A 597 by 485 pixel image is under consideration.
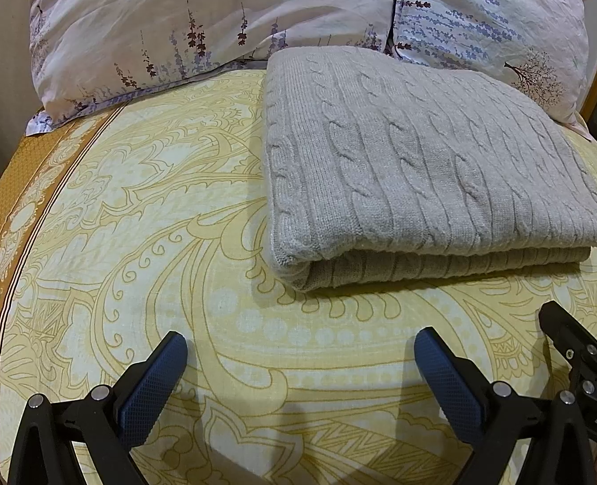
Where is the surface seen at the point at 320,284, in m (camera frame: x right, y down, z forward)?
(0.009, 0.016, 0.104)

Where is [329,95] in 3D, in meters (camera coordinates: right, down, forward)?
(0.015, -0.073, 0.121)

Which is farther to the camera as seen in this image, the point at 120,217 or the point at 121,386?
the point at 120,217

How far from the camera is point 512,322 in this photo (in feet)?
0.323

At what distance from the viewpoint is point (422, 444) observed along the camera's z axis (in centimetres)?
7.2

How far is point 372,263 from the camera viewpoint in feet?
0.333

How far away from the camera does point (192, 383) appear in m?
0.089

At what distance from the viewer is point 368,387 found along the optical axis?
0.088 m

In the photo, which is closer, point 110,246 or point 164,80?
point 110,246

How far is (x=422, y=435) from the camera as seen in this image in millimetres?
75

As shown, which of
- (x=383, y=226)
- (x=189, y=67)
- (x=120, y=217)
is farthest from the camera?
(x=189, y=67)

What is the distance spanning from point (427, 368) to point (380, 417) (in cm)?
2.5

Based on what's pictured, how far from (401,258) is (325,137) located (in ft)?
0.187

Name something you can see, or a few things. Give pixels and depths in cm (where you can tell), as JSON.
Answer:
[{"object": "yellow patterned bed cover", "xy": [147, 232], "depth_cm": 13.5}, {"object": "grey cable-knit sweater", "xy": [417, 171]}]

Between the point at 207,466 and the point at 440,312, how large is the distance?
0.112m

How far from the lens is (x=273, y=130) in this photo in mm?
114

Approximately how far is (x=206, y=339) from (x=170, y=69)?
12.13 inches

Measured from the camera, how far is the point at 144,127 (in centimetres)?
21.6
